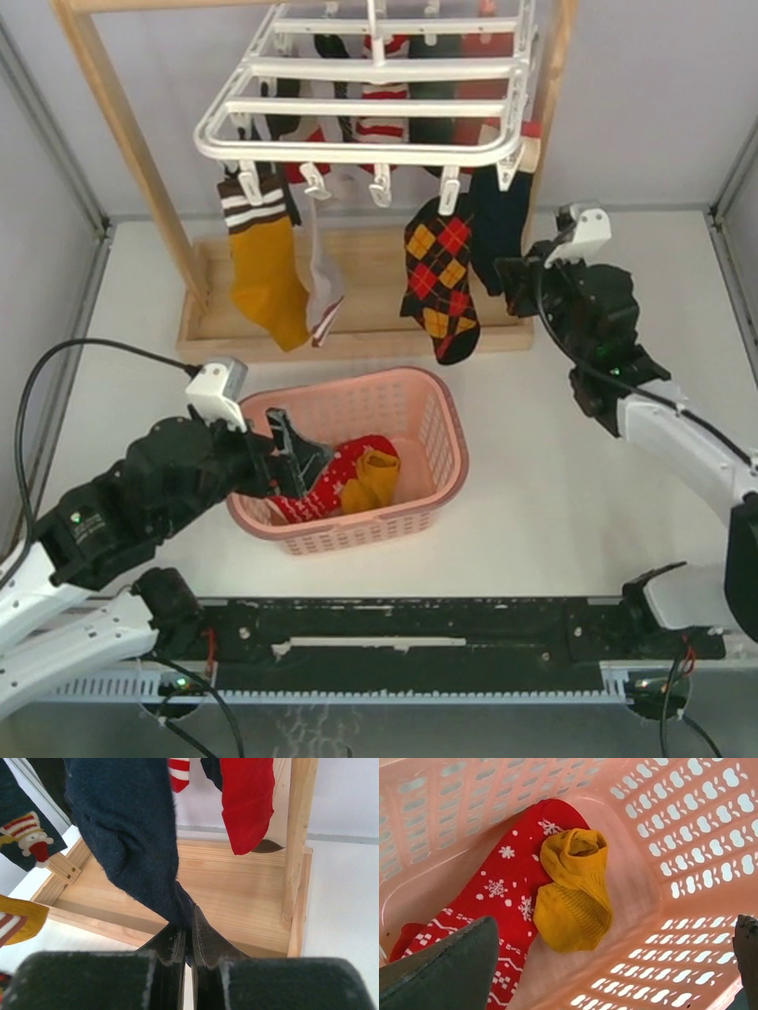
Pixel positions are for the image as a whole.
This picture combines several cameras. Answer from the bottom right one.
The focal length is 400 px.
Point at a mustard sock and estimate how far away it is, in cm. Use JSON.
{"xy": [575, 899], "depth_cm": 34.5}
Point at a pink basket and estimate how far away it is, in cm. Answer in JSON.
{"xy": [744, 820], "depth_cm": 31.0}
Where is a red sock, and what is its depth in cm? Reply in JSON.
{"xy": [503, 885], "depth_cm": 31.0}
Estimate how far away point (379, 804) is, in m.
0.191
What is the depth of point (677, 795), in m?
0.347
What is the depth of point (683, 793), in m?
0.341
